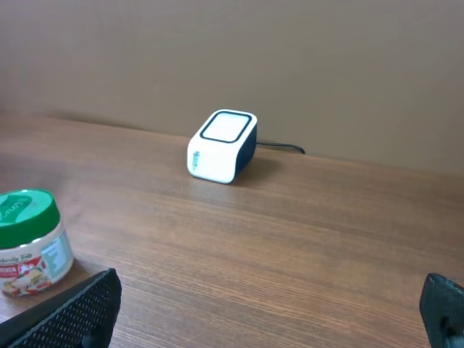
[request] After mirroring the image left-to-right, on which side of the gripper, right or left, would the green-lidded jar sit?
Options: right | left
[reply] right
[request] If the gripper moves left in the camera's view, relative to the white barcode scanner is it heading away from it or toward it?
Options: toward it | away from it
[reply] toward it
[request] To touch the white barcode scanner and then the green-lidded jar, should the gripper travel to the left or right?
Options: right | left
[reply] left
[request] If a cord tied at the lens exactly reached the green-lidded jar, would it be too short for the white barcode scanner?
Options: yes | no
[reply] yes
